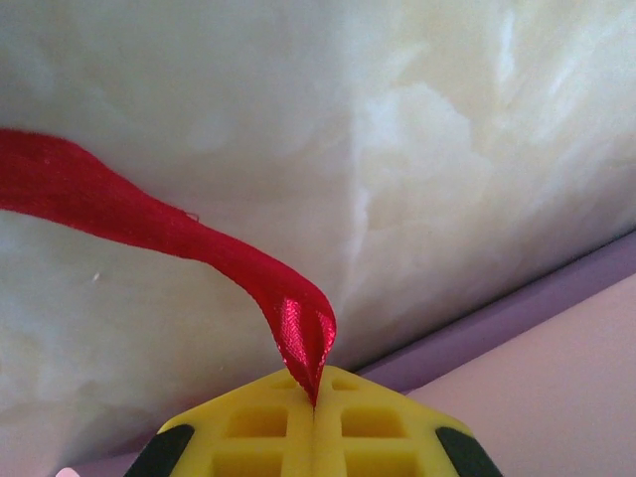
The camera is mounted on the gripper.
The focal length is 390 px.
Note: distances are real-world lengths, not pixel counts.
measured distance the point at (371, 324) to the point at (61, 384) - 82 mm
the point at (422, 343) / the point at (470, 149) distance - 81 mm
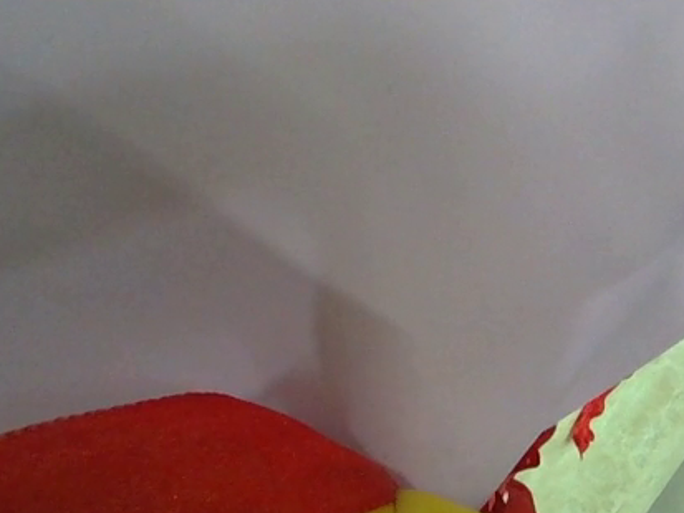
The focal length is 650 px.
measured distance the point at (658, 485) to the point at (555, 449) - 316 mm
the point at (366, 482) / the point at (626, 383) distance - 336 mm
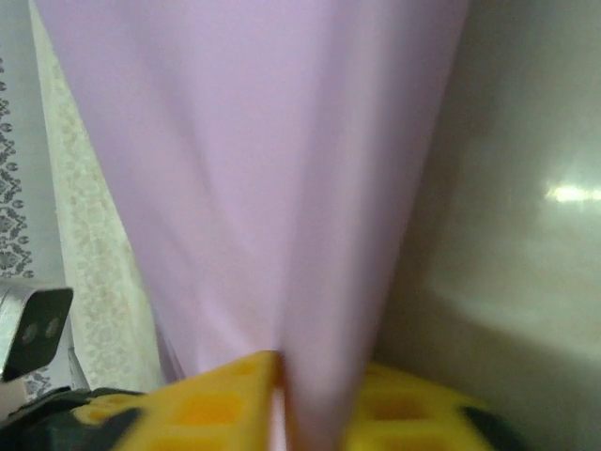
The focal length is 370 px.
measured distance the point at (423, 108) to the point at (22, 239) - 718 mm
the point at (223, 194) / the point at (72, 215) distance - 402 mm
